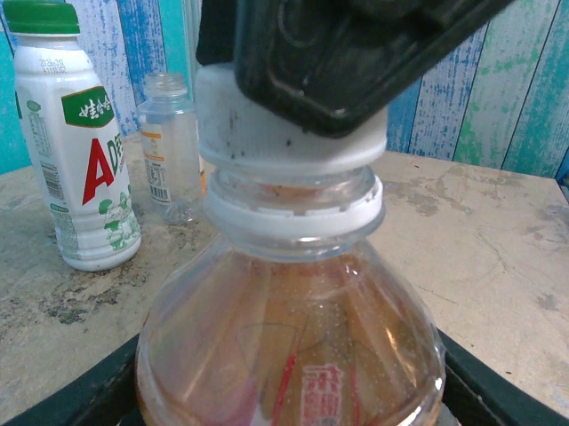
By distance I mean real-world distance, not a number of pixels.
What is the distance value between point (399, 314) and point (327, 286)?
0.02 meters

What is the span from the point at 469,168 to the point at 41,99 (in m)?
0.56

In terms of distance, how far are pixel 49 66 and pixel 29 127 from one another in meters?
0.05

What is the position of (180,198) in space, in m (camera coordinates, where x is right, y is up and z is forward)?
(-0.110, 0.016, 0.359)

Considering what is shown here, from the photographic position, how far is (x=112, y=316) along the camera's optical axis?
0.26 metres

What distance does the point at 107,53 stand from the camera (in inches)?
23.31

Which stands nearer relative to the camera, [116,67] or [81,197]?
[81,197]

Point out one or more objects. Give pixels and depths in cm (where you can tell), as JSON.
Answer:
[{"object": "red label", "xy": [321, 396], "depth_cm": 5.6}, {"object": "flat dark green cap", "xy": [40, 17], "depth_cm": 21.4}, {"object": "pale grey round plastic cap", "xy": [267, 142]}, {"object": "short clear plastic bottle", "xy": [169, 146]}]

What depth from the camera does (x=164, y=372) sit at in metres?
0.06

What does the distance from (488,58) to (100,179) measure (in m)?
0.59

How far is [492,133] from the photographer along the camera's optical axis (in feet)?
1.94

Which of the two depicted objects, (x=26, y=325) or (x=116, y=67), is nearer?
(x=26, y=325)

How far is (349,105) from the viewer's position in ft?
0.14

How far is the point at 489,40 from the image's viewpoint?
0.54m

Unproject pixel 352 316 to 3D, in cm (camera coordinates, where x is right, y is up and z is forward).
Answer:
(1.2, -1.8, 6.2)

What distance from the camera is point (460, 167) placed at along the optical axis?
1.833 ft

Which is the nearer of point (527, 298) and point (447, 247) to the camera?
point (527, 298)

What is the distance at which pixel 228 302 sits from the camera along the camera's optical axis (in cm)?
6.4
